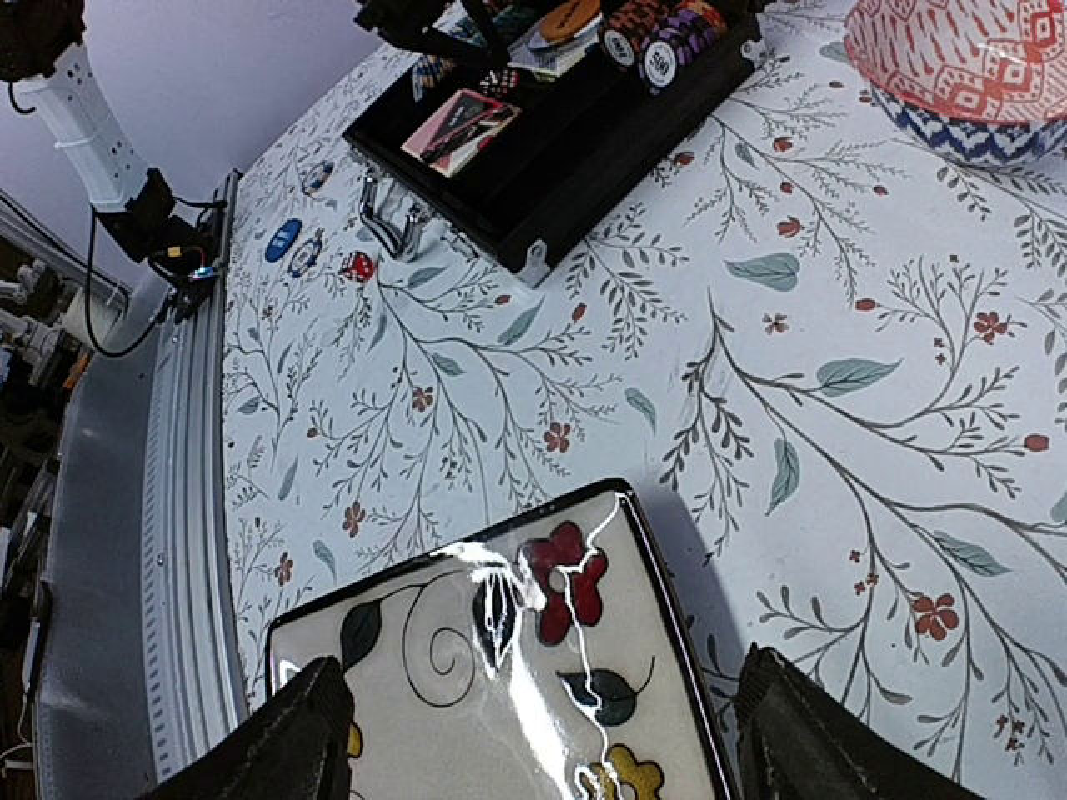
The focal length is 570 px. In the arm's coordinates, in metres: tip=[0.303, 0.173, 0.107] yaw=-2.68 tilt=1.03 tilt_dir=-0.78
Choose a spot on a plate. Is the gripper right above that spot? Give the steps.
Plate: at (520, 665)
Spot straight below the gripper: (676, 679)
Gap right in the picture: about -0.060 m
Gap up in the picture: about 0.009 m
Picture right, in the arm's axes = (cos(yaw), sin(yaw)) = (cos(-2.68), sin(-2.68)) = (-0.895, -0.445)
Picture up, in the arm's axes = (-sin(yaw), cos(yaw)) = (0.445, -0.895)
Move = gap right * picture right + gap up * picture up = -0.060 * (-0.895, -0.445) + 0.009 * (0.445, -0.895) = (0.058, 0.019) m
New position = tip + move = (0.303, 0.173) + (0.058, 0.019) = (0.361, 0.192) m
Distance to move = sqrt(0.058^2 + 0.019^2) = 0.061 m
Lined up (within 0.02 m)? 0.061 >= 0.02, so no
